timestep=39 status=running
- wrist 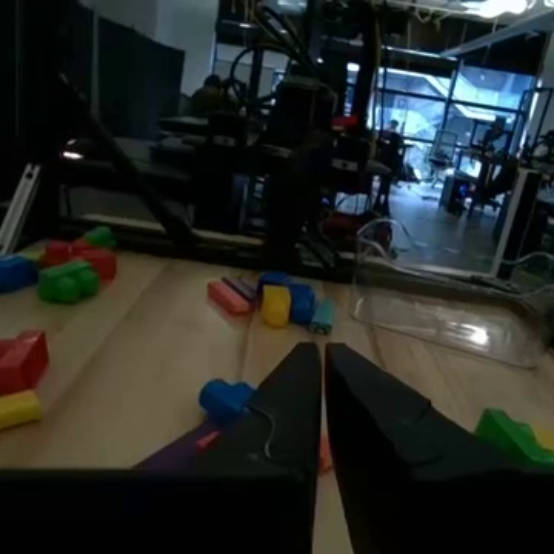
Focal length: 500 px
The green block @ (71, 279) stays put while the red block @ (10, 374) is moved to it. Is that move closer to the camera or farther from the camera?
Farther

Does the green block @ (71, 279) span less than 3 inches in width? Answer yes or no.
Yes

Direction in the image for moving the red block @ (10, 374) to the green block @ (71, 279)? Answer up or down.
Up

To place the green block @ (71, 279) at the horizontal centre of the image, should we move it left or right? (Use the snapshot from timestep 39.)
Right

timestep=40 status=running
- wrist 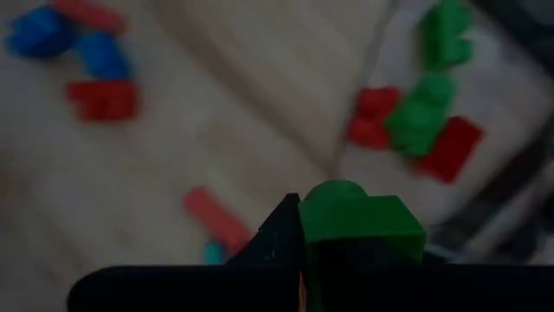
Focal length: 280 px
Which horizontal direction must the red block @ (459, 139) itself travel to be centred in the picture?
Left

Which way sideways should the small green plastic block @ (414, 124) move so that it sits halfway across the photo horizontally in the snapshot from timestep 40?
Left

